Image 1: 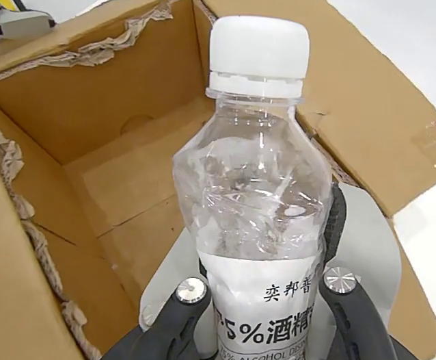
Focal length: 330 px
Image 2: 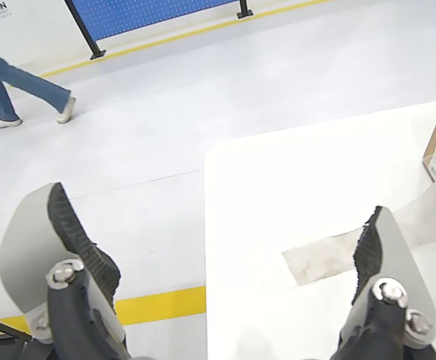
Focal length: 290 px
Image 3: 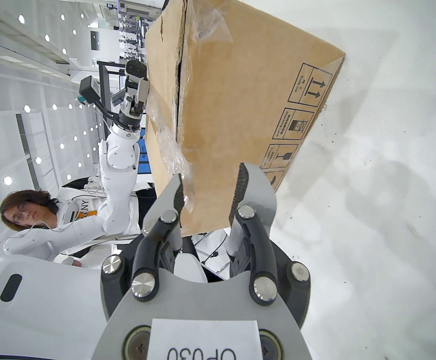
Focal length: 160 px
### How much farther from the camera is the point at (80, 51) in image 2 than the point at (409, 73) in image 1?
1538 millimetres

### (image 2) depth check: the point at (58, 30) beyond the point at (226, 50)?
yes

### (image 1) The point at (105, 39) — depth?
approximately 376 millimetres

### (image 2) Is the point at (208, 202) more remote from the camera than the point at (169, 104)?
no

